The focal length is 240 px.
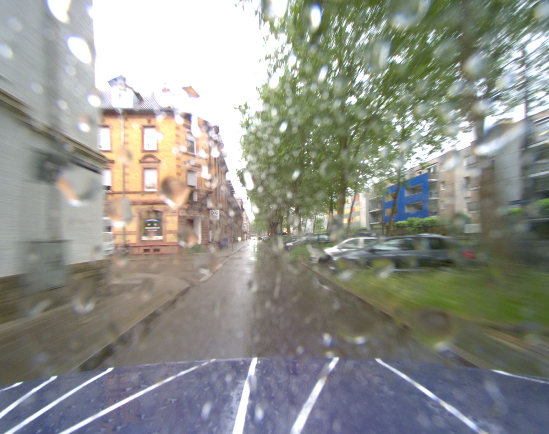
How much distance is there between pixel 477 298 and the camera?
5.48 metres

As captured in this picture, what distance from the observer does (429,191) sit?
38375 millimetres

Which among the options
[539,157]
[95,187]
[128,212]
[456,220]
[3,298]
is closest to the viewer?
[3,298]

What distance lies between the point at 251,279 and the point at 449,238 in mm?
28511

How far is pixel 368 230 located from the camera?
57.2m

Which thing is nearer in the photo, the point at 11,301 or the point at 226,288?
the point at 11,301

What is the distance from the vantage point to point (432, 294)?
599cm

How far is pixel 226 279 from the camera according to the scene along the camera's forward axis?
9.04m

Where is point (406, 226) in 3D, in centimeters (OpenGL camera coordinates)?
(2009, -169, -3913)

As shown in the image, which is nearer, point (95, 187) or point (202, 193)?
point (95, 187)

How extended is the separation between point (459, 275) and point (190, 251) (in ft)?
56.2

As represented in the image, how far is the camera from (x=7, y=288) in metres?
3.56

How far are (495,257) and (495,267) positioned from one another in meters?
0.20

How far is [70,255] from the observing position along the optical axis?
541 cm

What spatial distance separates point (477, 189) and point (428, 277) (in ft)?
9.87

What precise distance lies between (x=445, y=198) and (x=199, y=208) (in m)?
35.4

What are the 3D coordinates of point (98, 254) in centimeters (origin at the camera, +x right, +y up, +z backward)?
(-506, -107, -638)

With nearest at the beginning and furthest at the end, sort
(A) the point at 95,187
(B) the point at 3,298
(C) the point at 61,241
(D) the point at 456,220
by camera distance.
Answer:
(B) the point at 3,298 → (C) the point at 61,241 → (A) the point at 95,187 → (D) the point at 456,220

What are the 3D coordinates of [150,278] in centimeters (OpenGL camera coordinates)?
(-511, -251, -921)

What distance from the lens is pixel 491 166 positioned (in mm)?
29131

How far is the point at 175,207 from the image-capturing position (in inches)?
740

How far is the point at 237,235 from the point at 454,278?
49721 mm
